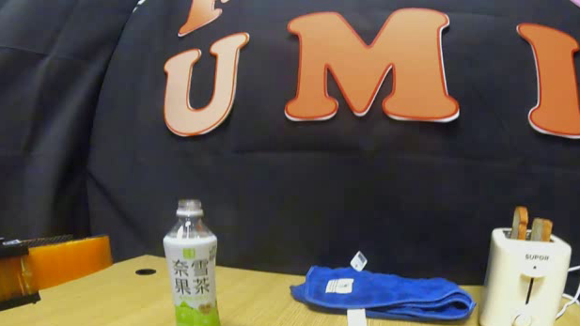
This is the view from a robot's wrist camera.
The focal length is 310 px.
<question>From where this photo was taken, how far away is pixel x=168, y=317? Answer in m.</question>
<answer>Around 0.408 m.</answer>
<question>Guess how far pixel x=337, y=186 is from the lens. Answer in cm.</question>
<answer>Close to 64.9 cm.</answer>
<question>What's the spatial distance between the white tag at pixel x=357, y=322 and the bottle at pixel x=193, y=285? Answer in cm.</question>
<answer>Looks like 28.2 cm.</answer>
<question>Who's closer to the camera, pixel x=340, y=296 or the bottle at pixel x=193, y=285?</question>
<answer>The bottle at pixel x=193, y=285 sits closer.</answer>
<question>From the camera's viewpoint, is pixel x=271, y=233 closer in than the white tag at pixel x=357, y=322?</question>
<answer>No.</answer>
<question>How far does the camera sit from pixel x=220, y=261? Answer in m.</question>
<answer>Estimated at 0.774 m.</answer>
